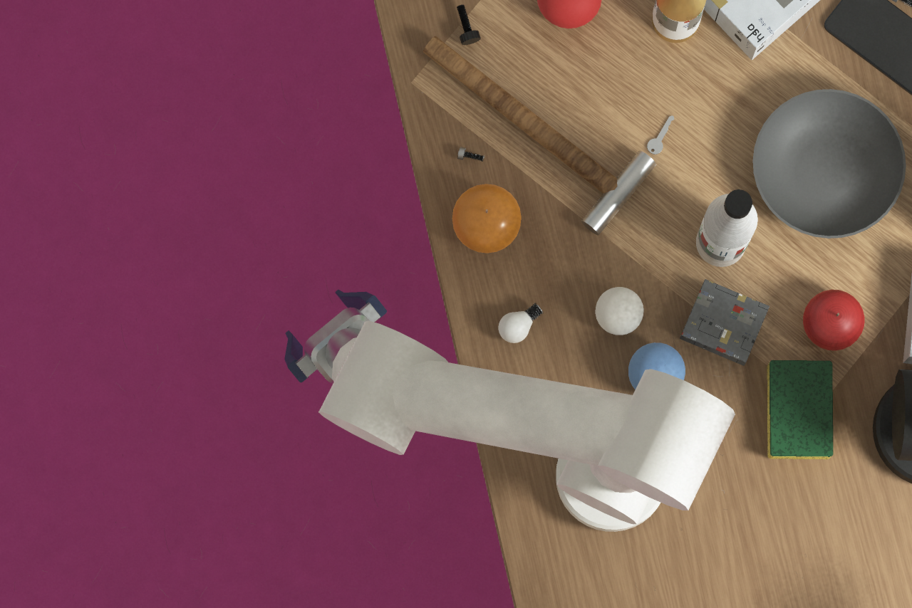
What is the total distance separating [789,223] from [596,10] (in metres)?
0.343

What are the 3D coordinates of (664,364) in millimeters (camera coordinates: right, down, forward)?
(241, 70, 3217)

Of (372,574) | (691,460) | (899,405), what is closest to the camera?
(691,460)

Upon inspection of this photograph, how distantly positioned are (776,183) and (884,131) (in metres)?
0.142

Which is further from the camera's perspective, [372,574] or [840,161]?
[372,574]

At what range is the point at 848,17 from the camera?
3.344 m

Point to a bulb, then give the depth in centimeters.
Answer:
(518, 324), 325.7 centimeters

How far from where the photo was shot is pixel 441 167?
3.326 m

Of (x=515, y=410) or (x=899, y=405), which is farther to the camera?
(x=899, y=405)

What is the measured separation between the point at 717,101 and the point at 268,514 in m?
1.089

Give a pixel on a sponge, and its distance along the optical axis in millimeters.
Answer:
[800, 409], 3240 millimeters

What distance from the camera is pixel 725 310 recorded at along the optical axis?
10.713ft

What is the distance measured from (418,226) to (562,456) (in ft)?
4.476

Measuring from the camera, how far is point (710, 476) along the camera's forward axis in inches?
128.39

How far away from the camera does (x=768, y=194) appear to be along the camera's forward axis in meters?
3.291

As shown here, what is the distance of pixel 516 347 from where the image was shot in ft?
10.790

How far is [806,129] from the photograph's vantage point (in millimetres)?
3323

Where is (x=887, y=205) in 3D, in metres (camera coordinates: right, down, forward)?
(0.509, -0.116, 3.278)

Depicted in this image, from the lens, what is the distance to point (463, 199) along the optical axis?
3.257m
